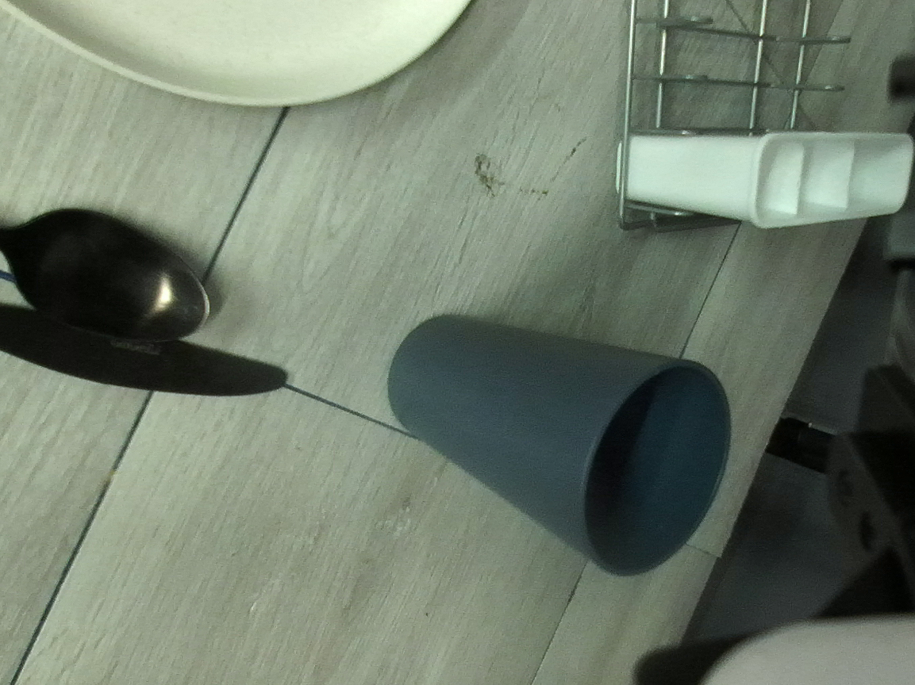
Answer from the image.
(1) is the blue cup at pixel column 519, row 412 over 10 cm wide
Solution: Nope
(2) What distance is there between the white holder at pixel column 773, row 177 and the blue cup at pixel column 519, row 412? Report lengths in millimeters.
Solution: That's roughly 185 mm.
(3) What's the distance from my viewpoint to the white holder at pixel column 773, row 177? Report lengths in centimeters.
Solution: Roughly 41.0 cm.
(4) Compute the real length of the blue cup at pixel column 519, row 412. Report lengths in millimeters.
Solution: I make the blue cup at pixel column 519, row 412 about 156 mm.
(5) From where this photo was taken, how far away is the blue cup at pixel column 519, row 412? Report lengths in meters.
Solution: Roughly 0.322 m from the viewpoint.
